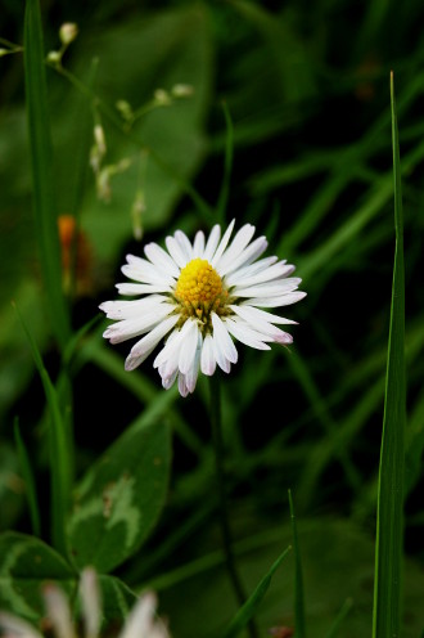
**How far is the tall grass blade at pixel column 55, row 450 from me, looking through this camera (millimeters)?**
Approx. 134 mm.

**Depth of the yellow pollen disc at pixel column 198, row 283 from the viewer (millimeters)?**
Approx. 120 mm.

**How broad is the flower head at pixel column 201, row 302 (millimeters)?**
Approx. 21 mm.

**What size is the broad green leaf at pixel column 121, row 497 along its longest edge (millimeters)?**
Approx. 19 mm.

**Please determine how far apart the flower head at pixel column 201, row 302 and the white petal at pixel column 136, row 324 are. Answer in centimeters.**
Approx. 0.8 cm.

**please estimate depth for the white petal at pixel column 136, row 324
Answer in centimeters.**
Approx. 11.7 cm.

